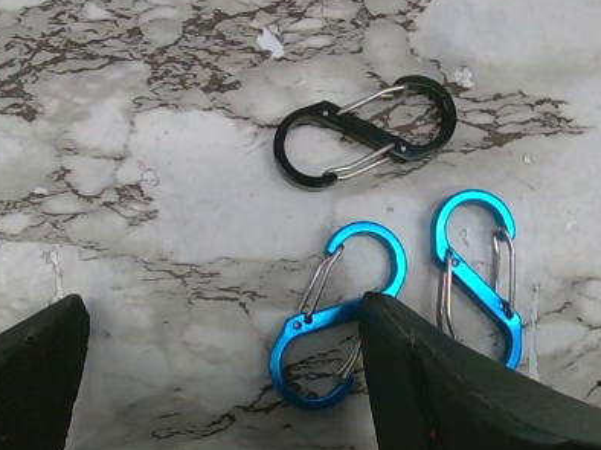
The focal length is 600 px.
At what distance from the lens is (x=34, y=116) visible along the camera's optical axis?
0.155m

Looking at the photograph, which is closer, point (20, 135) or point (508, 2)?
point (20, 135)

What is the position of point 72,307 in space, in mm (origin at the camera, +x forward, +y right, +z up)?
(131, -52, -19)

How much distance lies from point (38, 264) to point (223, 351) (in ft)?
0.173

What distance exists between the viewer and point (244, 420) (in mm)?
151

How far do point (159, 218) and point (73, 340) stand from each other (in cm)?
3.9

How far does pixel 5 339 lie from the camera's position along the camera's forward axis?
4.14 inches

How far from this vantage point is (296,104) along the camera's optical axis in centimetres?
16.6

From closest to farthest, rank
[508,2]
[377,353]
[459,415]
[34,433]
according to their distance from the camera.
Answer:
[459,415], [34,433], [377,353], [508,2]

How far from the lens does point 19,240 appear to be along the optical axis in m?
0.149

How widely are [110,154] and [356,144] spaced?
6.6cm

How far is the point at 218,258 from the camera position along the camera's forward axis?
6.15 inches

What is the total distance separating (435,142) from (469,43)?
0.034 meters

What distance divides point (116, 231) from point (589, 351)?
13.1 cm

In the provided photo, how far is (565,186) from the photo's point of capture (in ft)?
0.567

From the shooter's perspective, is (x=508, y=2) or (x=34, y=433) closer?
(x=34, y=433)

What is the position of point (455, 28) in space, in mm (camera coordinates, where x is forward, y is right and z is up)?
(176, 44, 56)

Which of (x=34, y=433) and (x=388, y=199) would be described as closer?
(x=34, y=433)

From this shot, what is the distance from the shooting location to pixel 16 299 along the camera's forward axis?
0.483 ft

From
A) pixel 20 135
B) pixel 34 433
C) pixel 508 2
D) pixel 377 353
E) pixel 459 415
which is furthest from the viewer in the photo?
pixel 508 2

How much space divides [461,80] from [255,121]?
0.060 meters

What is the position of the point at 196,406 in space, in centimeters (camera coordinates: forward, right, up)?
(15.0, -2.7, -4.6)

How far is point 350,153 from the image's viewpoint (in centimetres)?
16.5
